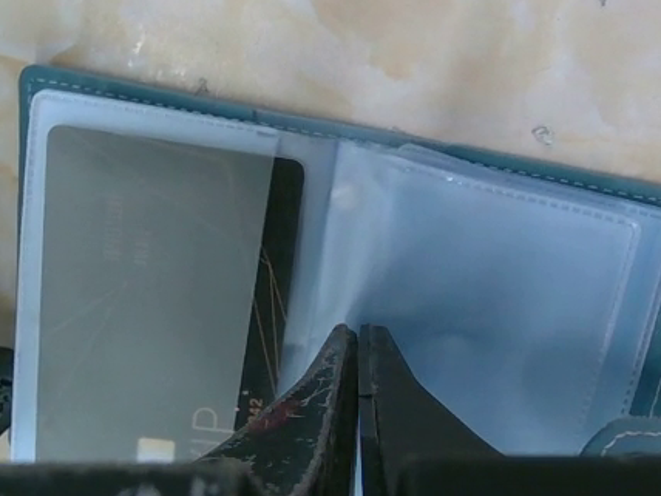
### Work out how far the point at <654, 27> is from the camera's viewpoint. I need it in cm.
13.0

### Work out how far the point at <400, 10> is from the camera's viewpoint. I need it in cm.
14.2

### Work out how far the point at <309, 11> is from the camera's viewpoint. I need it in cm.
14.8

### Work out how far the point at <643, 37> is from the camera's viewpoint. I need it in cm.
13.1

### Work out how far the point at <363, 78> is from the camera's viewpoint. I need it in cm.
14.7

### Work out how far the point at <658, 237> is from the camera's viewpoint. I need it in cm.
13.3

